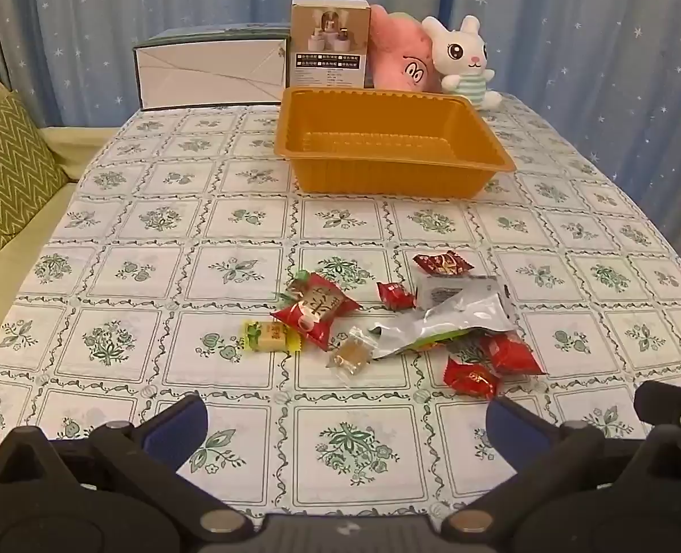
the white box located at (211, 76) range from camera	651 mm
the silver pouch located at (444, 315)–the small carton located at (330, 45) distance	546 mm
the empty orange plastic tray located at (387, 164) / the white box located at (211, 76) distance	408 mm
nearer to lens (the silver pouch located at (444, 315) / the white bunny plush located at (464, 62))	the silver pouch
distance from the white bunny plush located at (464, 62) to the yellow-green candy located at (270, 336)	599 mm
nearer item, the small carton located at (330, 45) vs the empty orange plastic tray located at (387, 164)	the empty orange plastic tray
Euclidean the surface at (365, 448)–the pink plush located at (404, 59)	657 mm
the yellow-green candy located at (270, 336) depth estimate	317 mm
